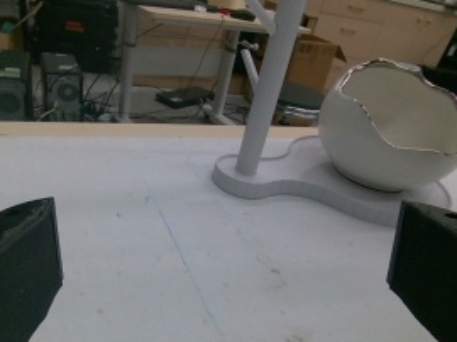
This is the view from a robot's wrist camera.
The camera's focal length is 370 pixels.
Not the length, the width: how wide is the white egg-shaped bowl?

5 in

